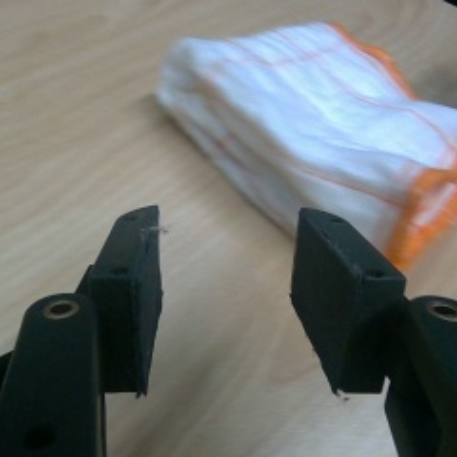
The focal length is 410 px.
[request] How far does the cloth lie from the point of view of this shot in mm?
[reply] 186 millimeters
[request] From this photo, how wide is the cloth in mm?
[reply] 152 millimeters
